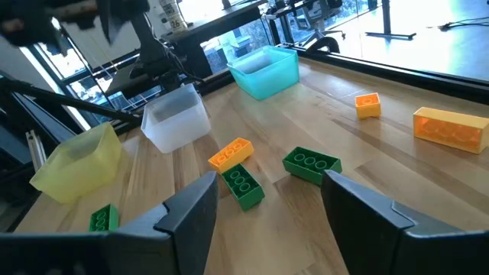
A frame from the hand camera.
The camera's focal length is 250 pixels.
[request] Which way should the gripper move sideways to bump into the green block at column 306, row 163, right or left, from the camera's view?
[a] right
[b] left
[reply] [a] right
[request] Keeping the orange-yellow block at column 457, row 130 visible while masking the orange-yellow brick at column 367, row 101, from which side of the image should a card slide in: right or left?
[a] left
[b] right
[reply] [a] left
[request] A tray lid slides in from the camera's right side. Which is hidden first: the orange-yellow block at column 457, row 130 or the orange-yellow brick at column 367, row 101?
[a] the orange-yellow brick
[b] the orange-yellow block
[reply] [b] the orange-yellow block
[request] If this image loads line by line from the top down, which of the orange-yellow brick at column 367, row 101 or the green block at column 306, row 163 appears on screen first?
[a] the green block
[b] the orange-yellow brick
[reply] [b] the orange-yellow brick
